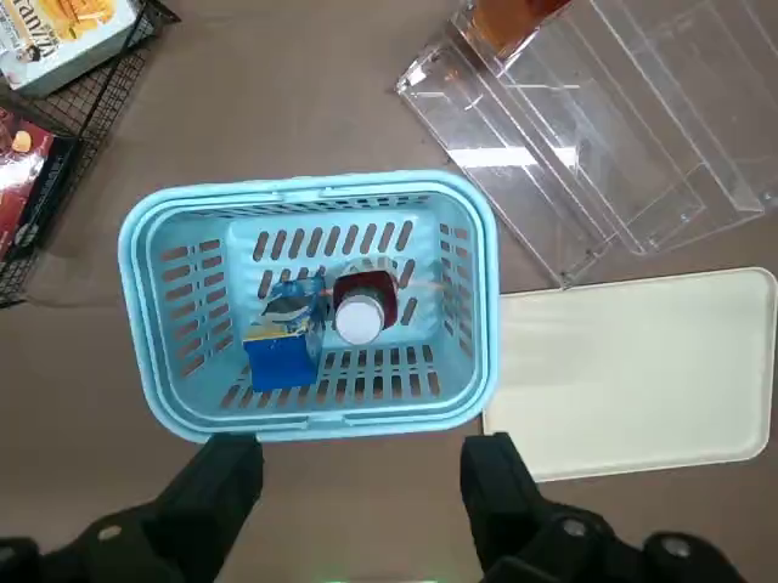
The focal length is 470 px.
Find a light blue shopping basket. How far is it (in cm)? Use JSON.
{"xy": [305, 196], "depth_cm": 39.6}
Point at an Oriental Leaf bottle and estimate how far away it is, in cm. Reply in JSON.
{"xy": [360, 310], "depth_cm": 38.1}
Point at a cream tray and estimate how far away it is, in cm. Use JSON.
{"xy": [632, 364], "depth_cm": 60.5}
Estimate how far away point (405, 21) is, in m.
0.521
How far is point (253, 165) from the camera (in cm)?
55.4
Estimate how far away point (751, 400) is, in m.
0.616
